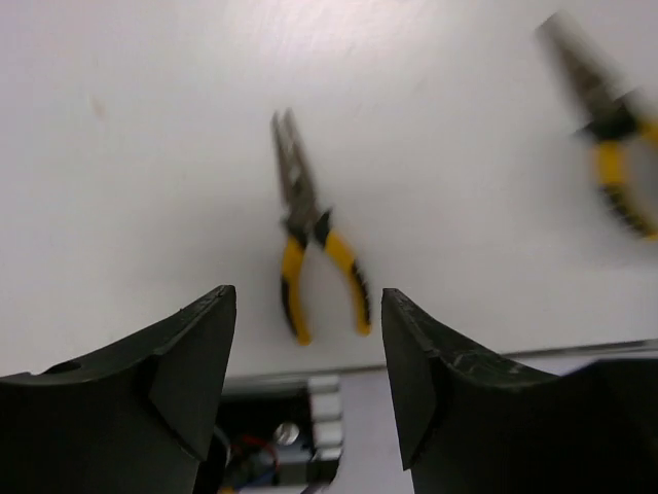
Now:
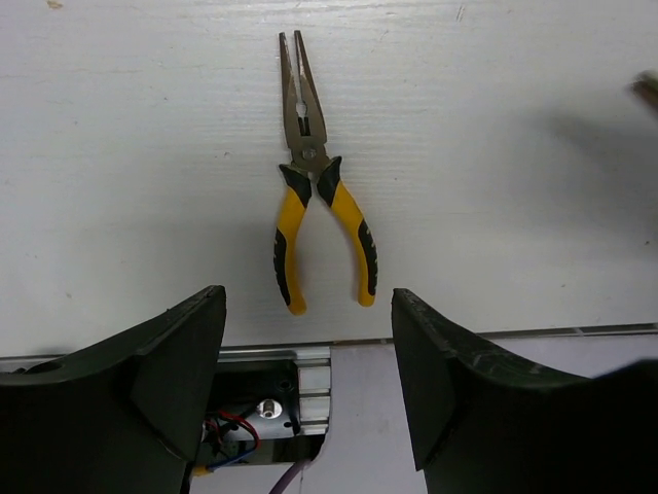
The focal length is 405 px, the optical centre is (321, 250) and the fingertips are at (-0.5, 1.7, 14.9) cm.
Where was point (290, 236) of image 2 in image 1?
[292, 276]
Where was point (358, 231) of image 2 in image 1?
[351, 268]
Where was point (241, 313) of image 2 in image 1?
[256, 348]
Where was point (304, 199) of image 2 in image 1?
[303, 244]
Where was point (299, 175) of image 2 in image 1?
[297, 225]
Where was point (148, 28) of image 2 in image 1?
[168, 119]
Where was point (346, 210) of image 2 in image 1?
[339, 251]
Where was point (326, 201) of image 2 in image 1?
[321, 244]
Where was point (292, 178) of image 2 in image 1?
[291, 227]
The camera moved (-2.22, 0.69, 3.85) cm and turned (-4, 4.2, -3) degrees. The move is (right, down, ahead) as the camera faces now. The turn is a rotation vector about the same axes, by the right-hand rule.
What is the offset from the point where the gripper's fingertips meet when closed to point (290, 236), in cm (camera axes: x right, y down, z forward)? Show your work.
Match in image 1: (292, 276)
Lens distortion: small
Corrected for the turn = (292, 276) rotated by (4, -4.2, 3) degrees = (261, 245)
Shift in x = 261 - 290 = -29 px
Pixels from centre = 261 - 321 = -60 px
Depth = (focal length * move right - pixels from centre * move ahead) / shift = (405 * (-2.22) - (-60) * 3.85) / (-29) = (-899.1 - (-231)) / (-29) = -668.1 / (-29) = 23.0 cm
Right of the camera = (x - centre x) * depth / focal length = (290 - 321) * 23.0 / 405 = -1.8 cm
Down from the camera = (y - centre y) * depth / focal length = (236 - 250) * 23.0 / 405 = -0.8 cm
From the fingertips = (right, down, depth) - fingertips = (-1.8, -0.8, 23.0) - (-0.5, 1.7, 14.9) = (-1.3, -2.5, 8.1) cm
Between the fingers? no
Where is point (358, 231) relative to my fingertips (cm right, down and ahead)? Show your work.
Match in image 1: (351, 268)
Lens distortion: small
Corrected for the turn = (351, 268) rotated by (4, -4.2, 3) degrees = (321, 240)
Shift in x = 321 - 358 = -37 px
Pixels from centre = 321 - 321 = 0 px
Depth = (focal length * move right - pixels from centre * move ahead) / shift = (405 * (-2.22) - 0 * 3.85) / (-37) = (-899.1 - 0) / (-37) = -899.1 / (-37) = 24.3 cm
Right of the camera = (x - centre x) * depth / focal length = (358 - 321) * 24.3 / 405 = 2.2 cm
Down from the camera = (y - centre y) * depth / focal length = (231 - 250) * 24.3 / 405 = -1.1 cm
From the fingertips = (right, down, depth) - fingertips = (2.2, -1.1, 24.3) - (-0.5, 1.7, 14.9) = (2.7, -2.8, 9.4) cm
Between the fingers? no
